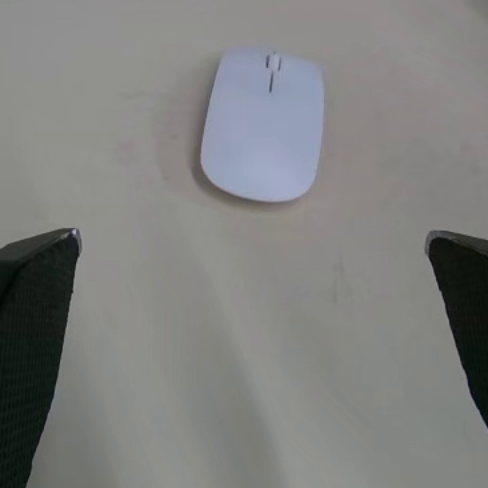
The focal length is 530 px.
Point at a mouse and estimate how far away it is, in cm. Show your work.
Position in the image: (263, 123)
Edge pixels: (207, 115), (321, 135)
Apparent size = sqrt((321 - 207)**2 + (135 - 115)**2) = 116 px
True size ~ 5.6 cm
Depth = focal length * true size / apparent size = 530 * 5.6 / 116 = 25.6 cm
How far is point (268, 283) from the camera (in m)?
0.209
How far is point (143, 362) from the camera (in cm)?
18.3
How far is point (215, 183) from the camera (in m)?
0.235
